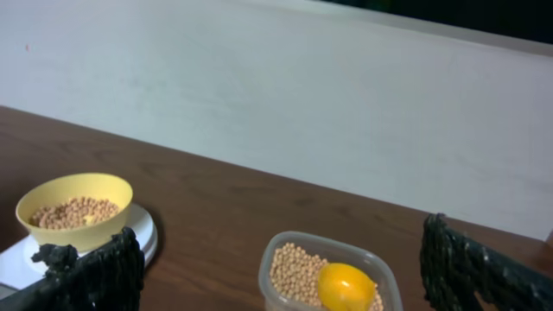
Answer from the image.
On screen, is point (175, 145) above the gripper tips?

Yes

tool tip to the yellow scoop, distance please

264 millimetres

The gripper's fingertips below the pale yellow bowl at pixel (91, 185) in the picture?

Yes

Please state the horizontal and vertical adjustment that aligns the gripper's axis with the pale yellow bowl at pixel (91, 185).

259 millimetres left, 131 millimetres down

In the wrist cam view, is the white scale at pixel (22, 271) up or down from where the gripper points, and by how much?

178 millimetres down

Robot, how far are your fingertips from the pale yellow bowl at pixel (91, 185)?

393 millimetres

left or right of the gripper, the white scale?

Left

